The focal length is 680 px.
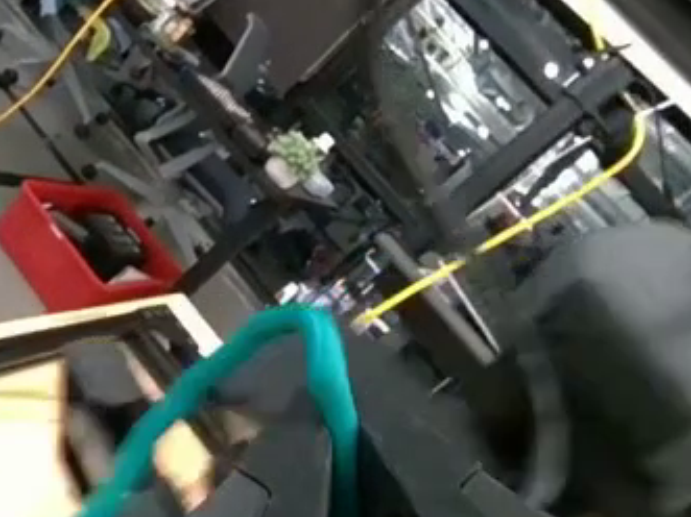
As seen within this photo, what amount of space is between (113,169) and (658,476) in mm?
3063

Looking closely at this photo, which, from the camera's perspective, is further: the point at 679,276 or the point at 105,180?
the point at 105,180

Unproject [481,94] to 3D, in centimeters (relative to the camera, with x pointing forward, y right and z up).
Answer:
(348.9, 64.8, 80.2)

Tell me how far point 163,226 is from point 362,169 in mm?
1036

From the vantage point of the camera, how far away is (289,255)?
351.3 cm

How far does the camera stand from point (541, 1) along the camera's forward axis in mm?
3394

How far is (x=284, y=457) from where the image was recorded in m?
0.072

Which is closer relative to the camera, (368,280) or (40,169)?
(368,280)

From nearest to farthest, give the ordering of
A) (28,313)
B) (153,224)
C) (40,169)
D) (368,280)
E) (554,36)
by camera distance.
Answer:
(368,280), (28,313), (40,169), (153,224), (554,36)

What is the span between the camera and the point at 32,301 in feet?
6.281

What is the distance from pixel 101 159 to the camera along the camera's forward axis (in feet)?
10.039

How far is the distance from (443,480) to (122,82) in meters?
3.653

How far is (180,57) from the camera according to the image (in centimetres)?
197.2

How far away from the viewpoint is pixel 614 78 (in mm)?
1027

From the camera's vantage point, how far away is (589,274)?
15.9 cm

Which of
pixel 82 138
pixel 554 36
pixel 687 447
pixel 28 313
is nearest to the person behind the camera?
pixel 687 447

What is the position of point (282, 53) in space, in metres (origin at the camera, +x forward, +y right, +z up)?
(3.334, -0.318, 1.000)

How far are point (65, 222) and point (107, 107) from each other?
1603 mm

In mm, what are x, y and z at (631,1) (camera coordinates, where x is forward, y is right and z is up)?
(3277, 1262, 1153)

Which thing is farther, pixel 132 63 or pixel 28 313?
pixel 132 63

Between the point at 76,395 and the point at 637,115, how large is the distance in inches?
41.01

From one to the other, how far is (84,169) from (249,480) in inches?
120.22

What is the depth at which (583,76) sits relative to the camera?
1.037 metres
